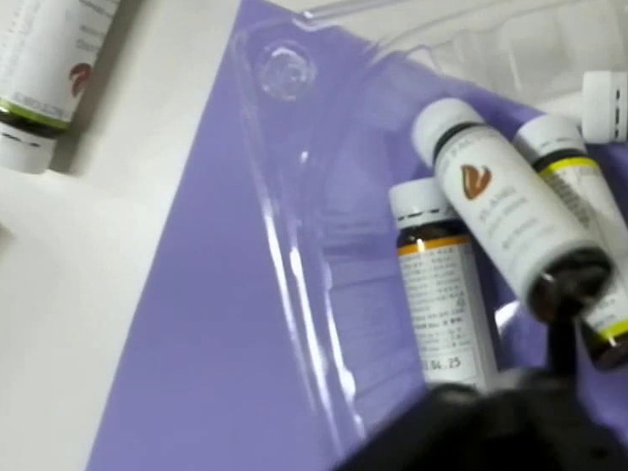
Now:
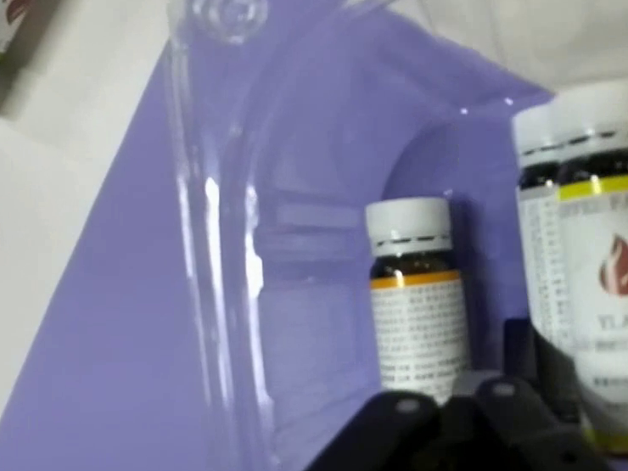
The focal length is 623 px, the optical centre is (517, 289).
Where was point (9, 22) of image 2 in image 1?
[74, 96]
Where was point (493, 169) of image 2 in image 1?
hidden
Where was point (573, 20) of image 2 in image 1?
[545, 51]
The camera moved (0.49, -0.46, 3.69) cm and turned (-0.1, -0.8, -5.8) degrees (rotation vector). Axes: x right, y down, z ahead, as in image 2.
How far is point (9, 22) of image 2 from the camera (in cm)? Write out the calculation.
In image 1: (74, 96)
Lens distortion: small
Corrected for the turn = (74, 96) rotated by (0.1, 0.8, 5.8) degrees = (108, 54)
Disparity in x = 108 - 9 = 99 px
Pixels from centre = 108 - 517 = -409 px
Depth = (focal length * move right - pixels from centre * move ahead) / disparity = (623 * 0.49 - (-409) * 3.69) / 99 = (305.27 - (-1509.21)) / 99 = 1814.48 / 99 = 18.3 cm
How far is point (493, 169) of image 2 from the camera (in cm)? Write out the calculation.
In image 1: hidden, so can't triangulate
Depth by eye: about 17.7 cm
